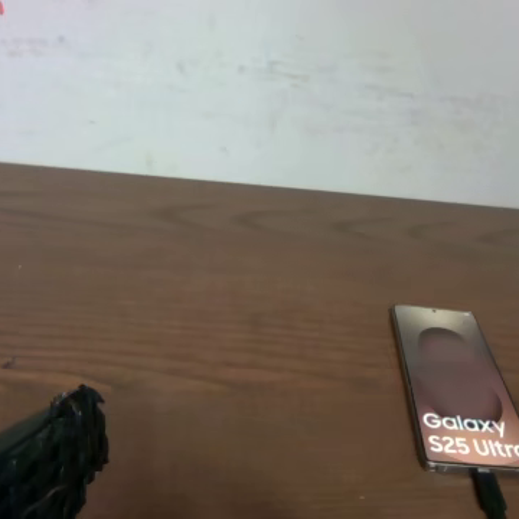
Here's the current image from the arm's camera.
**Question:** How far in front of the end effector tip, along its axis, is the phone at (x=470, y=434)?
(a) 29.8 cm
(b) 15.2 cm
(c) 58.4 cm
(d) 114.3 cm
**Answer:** (b) 15.2 cm

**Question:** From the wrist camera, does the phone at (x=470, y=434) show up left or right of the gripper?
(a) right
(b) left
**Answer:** (a) right

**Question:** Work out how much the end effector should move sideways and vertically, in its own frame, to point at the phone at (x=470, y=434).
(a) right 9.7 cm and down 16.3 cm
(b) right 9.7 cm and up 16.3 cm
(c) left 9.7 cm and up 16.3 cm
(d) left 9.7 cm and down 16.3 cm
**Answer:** (a) right 9.7 cm and down 16.3 cm

